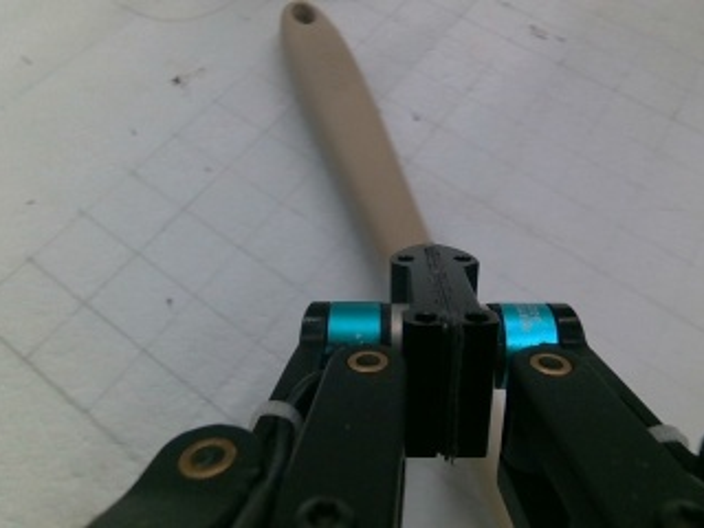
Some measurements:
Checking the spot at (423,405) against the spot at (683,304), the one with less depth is the spot at (423,405).
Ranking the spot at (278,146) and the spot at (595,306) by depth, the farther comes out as the spot at (278,146).
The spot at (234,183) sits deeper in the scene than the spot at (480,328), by 9 cm.
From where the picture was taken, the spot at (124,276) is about 15 cm away.
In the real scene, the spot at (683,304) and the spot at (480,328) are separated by 11 cm, point to point.
